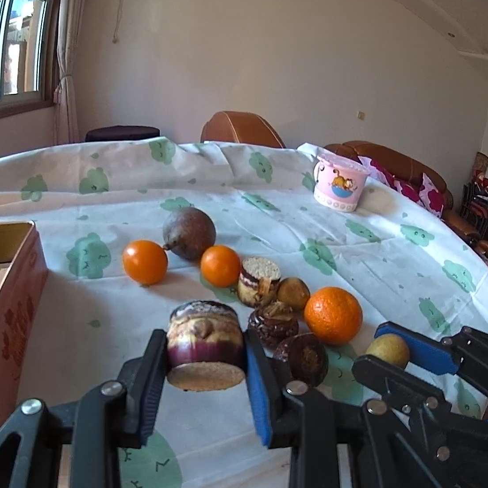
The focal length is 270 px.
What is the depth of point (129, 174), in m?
0.372
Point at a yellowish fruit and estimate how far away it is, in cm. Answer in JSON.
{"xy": [390, 346], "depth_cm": 11.2}
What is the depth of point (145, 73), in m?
1.886
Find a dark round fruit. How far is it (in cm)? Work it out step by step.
Location: (188, 228)
Edges: (177, 255), (201, 210)
Apparent size = √((201 - 177)² + (255 - 210)²) = 51 px
Real size ≈ 4.5 cm
Depth = focal length × real size / apparent size = 270 × 4.5 / 51 = 23.8 cm
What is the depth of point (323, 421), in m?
0.061
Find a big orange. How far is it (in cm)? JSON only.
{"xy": [333, 313], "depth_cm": 16.9}
